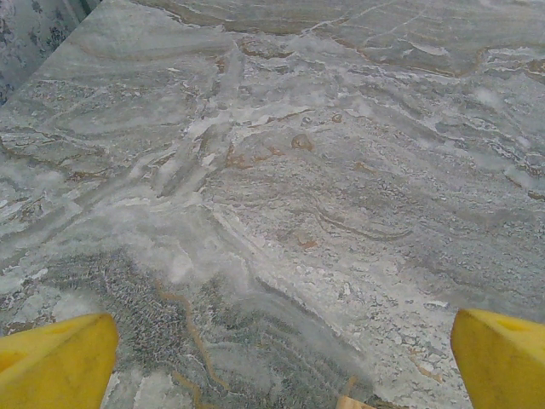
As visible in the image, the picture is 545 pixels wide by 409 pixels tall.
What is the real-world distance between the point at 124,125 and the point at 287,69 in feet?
0.437

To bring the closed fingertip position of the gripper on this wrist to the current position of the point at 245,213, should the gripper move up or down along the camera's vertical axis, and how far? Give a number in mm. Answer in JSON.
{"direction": "up", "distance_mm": 30}

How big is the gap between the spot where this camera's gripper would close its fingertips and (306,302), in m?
0.066

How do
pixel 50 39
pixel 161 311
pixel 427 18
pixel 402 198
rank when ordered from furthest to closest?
1. pixel 50 39
2. pixel 427 18
3. pixel 402 198
4. pixel 161 311

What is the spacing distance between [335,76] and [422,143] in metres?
0.092

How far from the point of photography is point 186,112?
245 millimetres

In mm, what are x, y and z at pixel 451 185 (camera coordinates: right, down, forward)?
(102, -11, 193)

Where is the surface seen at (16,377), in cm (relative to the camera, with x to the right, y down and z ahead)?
(-4.8, 3.2, 6.1)

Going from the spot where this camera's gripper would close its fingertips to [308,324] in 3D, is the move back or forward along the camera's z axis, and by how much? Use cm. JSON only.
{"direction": "forward", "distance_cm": 5.8}

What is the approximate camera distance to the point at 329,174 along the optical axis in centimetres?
20.2

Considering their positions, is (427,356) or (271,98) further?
(271,98)

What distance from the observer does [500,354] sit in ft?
0.241

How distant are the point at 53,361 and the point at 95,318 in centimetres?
1.6

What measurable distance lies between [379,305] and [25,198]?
214mm

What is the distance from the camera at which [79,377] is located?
0.258 feet

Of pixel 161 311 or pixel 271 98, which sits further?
pixel 271 98

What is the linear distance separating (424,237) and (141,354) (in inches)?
5.82

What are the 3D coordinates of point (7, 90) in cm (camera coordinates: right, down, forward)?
(-25.6, -10.9, 31.4)

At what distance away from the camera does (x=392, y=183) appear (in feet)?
0.642

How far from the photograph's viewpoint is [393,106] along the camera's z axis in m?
0.236

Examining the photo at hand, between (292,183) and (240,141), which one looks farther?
(240,141)

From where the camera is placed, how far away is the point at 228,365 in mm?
142

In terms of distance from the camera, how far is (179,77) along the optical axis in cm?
27.2

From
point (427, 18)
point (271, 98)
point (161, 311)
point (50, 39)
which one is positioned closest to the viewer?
point (161, 311)

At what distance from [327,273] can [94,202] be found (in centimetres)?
14.3

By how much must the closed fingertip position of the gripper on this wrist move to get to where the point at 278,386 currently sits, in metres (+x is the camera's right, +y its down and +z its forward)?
(0.000, 0.039, 0.043)

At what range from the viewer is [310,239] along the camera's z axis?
17.7cm
